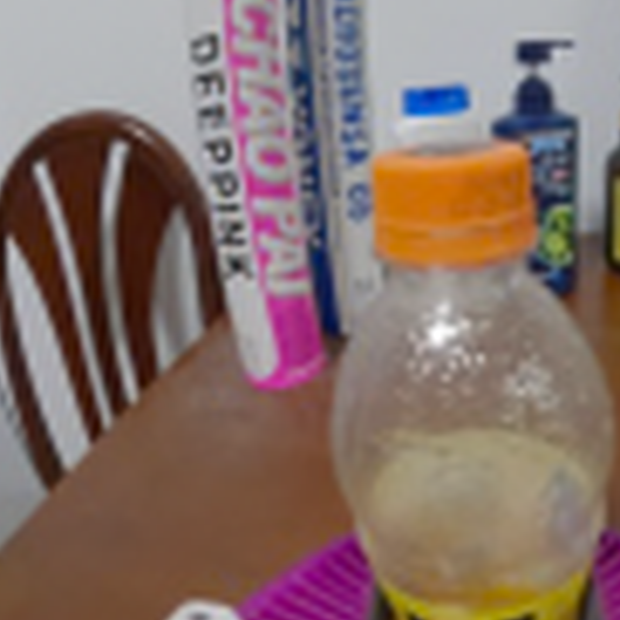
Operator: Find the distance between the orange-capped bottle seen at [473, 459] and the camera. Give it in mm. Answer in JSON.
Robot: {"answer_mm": 97}
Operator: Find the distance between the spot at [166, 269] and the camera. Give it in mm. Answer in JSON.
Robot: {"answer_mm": 841}
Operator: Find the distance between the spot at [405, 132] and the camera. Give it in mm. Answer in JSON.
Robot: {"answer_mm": 478}
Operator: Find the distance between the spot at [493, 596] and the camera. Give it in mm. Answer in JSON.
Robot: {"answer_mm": 102}
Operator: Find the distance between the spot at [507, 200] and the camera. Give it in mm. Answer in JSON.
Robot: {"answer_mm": 94}
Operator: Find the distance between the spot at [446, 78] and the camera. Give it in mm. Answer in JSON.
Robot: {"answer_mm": 673}
